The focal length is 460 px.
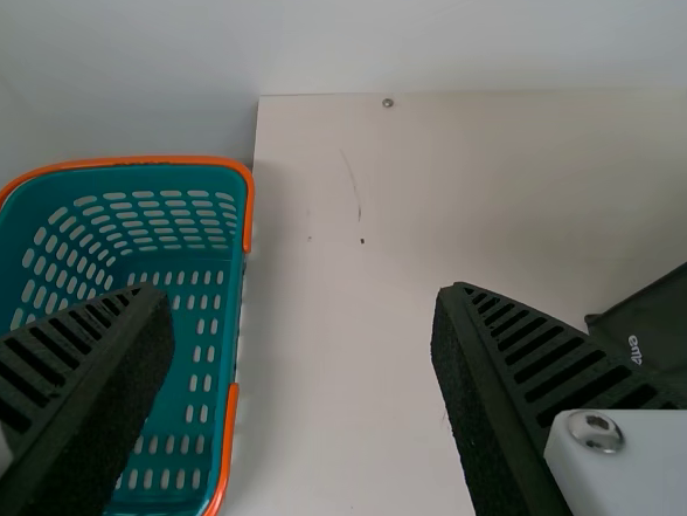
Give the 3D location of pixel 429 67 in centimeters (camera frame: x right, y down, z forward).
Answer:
(11.1, -24.6, 58.5)

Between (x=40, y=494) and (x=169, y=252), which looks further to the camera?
(x=169, y=252)

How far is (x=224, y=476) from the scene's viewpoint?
1.115 ft

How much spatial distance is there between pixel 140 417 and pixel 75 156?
746 mm

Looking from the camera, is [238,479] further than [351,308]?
No

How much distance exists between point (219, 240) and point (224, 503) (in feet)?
1.125

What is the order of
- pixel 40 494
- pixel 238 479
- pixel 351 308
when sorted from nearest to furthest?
pixel 40 494, pixel 238 479, pixel 351 308

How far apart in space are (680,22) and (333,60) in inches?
16.02

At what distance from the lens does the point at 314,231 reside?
0.521m

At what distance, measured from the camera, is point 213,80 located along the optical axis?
0.594 m

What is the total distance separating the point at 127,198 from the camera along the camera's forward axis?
556 millimetres

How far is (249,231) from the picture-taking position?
0.449m

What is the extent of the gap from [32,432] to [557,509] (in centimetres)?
7.9

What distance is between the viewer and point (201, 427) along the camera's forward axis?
0.532 metres

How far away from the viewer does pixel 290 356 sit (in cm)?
45.5

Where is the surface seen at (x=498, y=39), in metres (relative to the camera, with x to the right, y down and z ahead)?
(0.187, -0.264, 0.548)

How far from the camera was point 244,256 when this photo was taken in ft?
1.452

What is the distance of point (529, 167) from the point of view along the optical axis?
0.555 metres

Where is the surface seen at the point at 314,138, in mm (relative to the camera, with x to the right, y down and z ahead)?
(-37, -153, 583)

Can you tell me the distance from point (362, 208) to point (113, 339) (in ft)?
1.488

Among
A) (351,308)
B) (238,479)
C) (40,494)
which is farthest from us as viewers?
(351,308)

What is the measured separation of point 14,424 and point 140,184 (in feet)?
1.699

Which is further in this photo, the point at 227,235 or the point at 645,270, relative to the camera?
the point at 227,235
